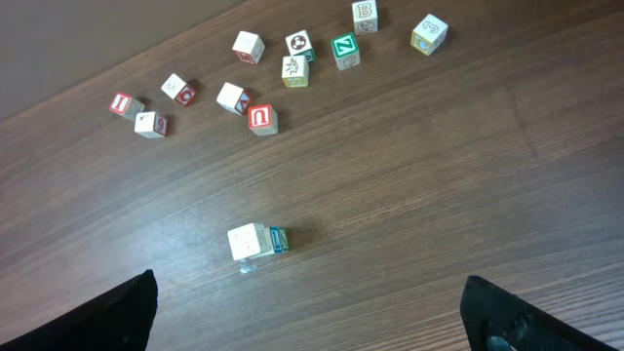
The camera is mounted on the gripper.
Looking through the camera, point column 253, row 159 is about 43.3 centimeters away.
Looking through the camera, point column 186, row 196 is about 44.4 centimeters away.
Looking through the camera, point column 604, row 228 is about 32.9 centimeters away.
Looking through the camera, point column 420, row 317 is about 35.0 centimeters away.
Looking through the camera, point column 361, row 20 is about 41.0 centimeters away.
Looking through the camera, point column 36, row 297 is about 46.4 centimeters away.
